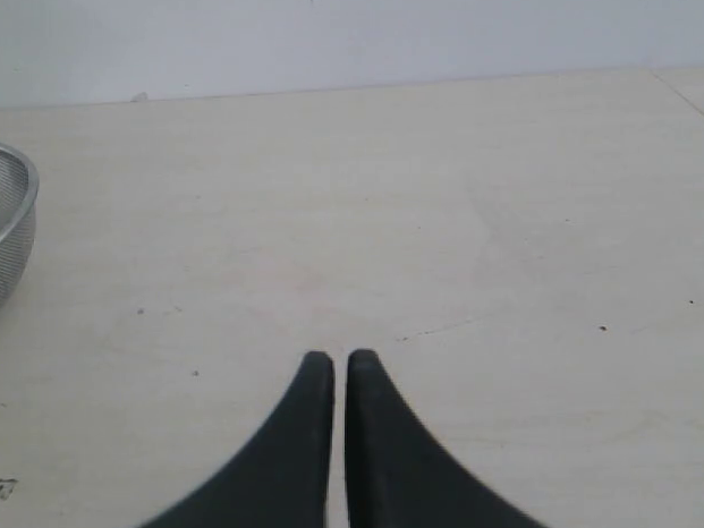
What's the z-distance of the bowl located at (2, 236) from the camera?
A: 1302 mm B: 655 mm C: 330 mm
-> C
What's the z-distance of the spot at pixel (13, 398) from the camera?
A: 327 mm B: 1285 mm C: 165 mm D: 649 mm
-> A
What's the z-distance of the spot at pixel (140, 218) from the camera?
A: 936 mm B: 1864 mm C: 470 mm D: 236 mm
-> C
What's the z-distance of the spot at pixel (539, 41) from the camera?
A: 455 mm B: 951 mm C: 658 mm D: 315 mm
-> C
